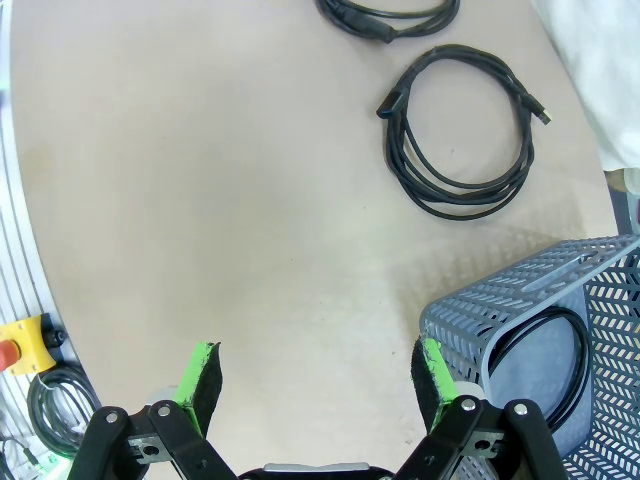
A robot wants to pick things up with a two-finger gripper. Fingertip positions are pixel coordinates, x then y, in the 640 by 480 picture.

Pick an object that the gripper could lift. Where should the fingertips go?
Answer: [[489, 166], [512, 211]]

